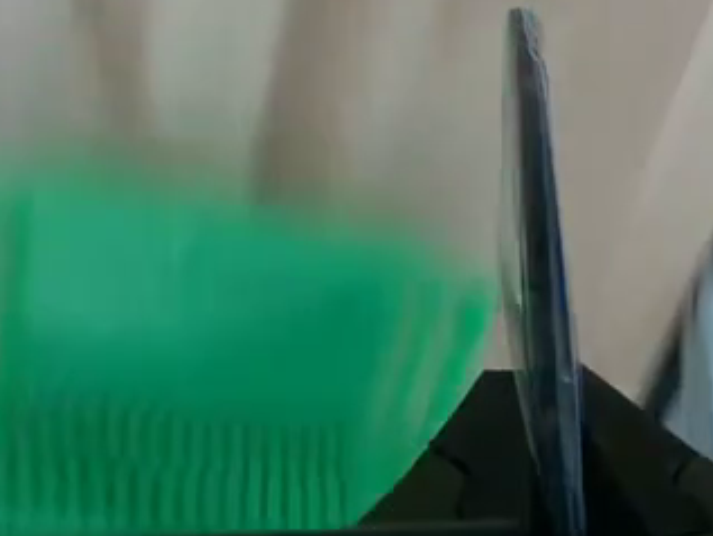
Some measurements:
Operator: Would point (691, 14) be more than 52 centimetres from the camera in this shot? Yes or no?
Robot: no
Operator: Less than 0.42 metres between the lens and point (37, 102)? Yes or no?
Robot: yes
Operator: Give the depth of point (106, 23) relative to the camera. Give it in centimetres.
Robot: 22.6
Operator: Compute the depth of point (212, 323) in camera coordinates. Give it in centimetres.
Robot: 27.6
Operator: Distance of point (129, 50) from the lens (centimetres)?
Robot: 23.0
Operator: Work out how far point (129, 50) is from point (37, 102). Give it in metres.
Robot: 0.032
